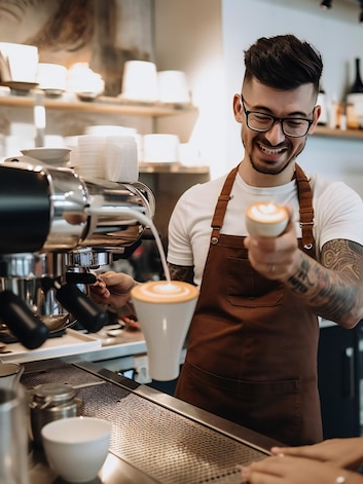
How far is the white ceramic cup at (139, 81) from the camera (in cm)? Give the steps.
Edge pixels: (139, 60), (139, 101)
Physical size: about 20.3 cm
Apparent size = 101 - 60 = 41 px
Focal length: about 640 px
Depth = focal length * physical size / apparent size = 640 * 20.3 / 41 = 316.9 cm
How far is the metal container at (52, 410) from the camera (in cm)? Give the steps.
Edge pixels: (41, 384), (41, 445)
Physical size: about 11.3 cm
Apparent size = 445 - 384 = 61 px
Depth = focal length * physical size / apparent size = 640 * 11.3 / 61 = 118.6 cm
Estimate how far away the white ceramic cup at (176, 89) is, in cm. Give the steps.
Edge pixels: (174, 70), (174, 103)
Physical size: about 16.9 cm
Apparent size = 103 - 70 = 33 px
Depth = focal length * physical size / apparent size = 640 * 16.9 / 33 = 327.8 cm
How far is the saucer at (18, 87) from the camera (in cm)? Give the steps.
Edge pixels: (2, 84), (36, 86)
Physical size: about 14.9 cm
Apparent size = sqrt((36 - 2)^2 + (86 - 84)^2) = 34 px
Depth = focal length * physical size / apparent size = 640 * 14.9 / 34 = 280.5 cm
